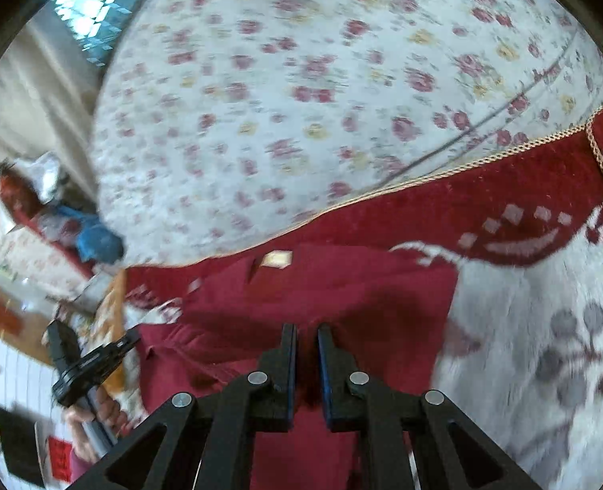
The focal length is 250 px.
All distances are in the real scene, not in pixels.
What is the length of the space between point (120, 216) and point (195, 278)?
0.441m

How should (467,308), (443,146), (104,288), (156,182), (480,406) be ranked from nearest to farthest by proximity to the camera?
(480,406) → (467,308) → (443,146) → (156,182) → (104,288)

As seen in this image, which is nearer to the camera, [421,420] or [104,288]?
[421,420]

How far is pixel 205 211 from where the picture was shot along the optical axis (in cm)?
43.9

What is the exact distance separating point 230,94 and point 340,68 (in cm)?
16.2

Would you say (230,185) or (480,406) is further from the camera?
(230,185)

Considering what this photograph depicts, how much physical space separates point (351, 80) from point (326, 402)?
0.977ft

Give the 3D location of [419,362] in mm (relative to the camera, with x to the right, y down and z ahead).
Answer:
(79, 77, 136)

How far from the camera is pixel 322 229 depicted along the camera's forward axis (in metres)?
0.327

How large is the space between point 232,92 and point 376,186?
0.245m

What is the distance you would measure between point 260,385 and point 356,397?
3.2 centimetres

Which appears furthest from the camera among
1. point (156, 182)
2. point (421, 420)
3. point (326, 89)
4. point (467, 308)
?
point (156, 182)

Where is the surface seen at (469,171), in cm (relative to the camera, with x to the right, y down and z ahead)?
(18.8, -8.8, 22.1)

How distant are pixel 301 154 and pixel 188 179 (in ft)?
0.816

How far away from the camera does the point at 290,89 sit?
0.883ft

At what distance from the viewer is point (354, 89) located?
0.775ft

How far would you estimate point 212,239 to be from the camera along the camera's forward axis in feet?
1.575

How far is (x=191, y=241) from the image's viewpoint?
0.514 metres

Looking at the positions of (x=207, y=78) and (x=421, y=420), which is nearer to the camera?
(x=421, y=420)

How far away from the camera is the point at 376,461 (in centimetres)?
3.9

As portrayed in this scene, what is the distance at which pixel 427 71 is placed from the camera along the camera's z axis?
188 mm

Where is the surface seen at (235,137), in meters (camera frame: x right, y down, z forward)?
(-0.098, -0.162, 0.333)

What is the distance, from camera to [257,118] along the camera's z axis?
0.304m
